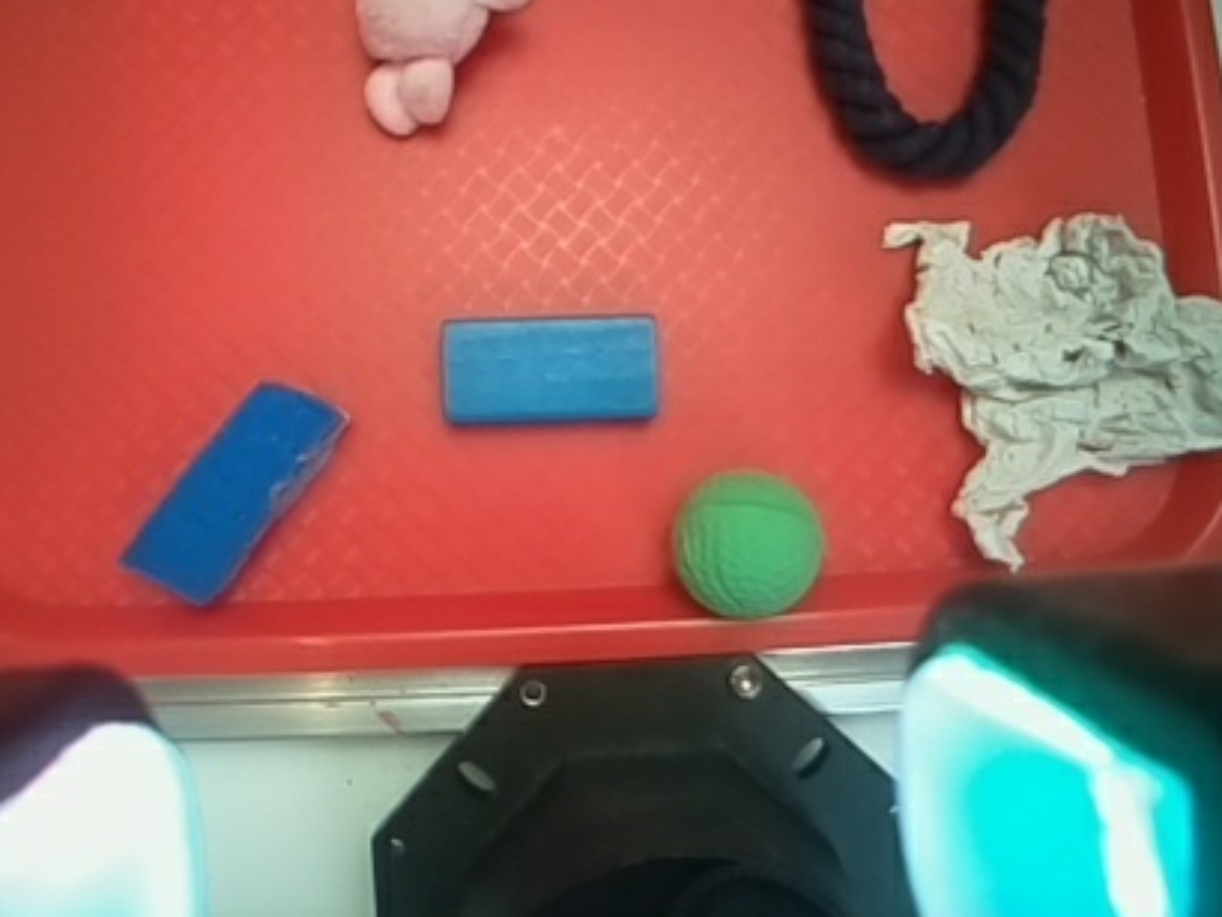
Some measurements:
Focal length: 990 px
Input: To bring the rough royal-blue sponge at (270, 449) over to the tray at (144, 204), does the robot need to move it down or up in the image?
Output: Up.
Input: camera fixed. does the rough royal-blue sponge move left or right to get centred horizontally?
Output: Right.
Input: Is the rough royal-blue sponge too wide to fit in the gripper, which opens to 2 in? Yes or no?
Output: No.
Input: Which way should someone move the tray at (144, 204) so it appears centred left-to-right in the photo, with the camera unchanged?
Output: Right.
